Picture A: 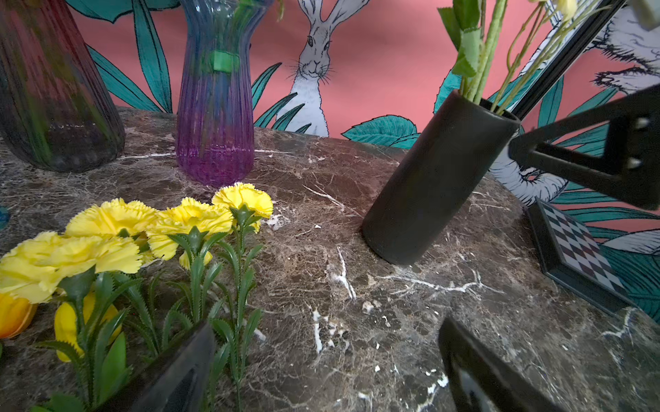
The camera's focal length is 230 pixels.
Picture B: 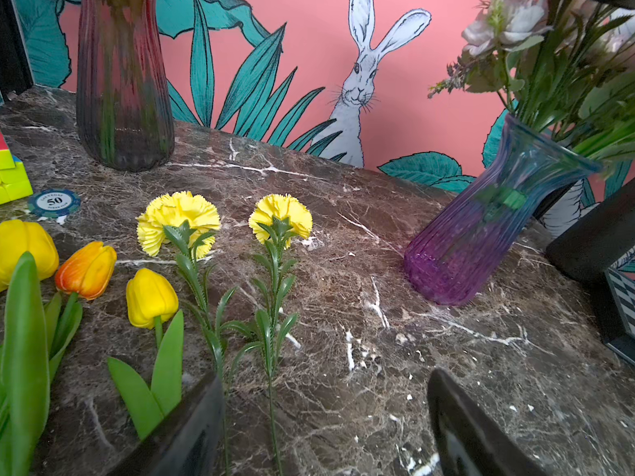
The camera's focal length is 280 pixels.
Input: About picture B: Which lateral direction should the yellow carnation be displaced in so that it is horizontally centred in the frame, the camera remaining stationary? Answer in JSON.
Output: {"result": "right"}
